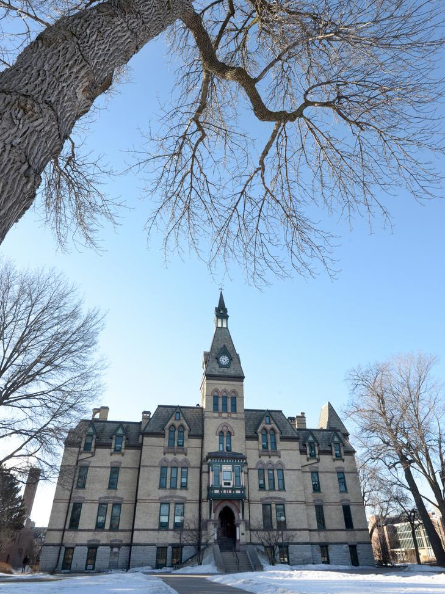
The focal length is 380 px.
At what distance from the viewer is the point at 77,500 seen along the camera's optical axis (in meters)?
31.7

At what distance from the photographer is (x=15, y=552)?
5320cm

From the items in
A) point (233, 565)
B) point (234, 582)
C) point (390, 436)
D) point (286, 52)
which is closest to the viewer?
point (286, 52)

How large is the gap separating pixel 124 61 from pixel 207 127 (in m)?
3.78

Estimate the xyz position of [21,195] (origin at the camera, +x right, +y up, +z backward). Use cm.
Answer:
(-128, 65, -244)

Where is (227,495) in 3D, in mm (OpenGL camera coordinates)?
(407, -16445, -31511)

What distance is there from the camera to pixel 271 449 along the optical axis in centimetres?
3556

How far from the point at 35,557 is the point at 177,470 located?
135 feet

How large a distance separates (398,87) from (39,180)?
5.16 metres

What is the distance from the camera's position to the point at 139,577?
19317 millimetres

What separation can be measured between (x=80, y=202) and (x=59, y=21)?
319 centimetres

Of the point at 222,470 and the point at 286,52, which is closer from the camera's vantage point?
the point at 286,52

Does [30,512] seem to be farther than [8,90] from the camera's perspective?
Yes

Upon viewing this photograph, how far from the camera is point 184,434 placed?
34.8 meters

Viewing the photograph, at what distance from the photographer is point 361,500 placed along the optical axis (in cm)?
3532

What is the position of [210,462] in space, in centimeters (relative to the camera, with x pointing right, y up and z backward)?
(-105, -1421, -3266)

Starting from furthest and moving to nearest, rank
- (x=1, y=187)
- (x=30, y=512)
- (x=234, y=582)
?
(x=30, y=512), (x=234, y=582), (x=1, y=187)

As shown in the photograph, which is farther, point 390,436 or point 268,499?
point 268,499

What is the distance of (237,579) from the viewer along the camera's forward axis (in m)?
15.3

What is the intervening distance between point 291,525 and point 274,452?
5973 millimetres

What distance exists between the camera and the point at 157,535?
30760mm

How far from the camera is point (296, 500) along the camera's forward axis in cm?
3342

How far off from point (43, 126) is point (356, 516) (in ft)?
133
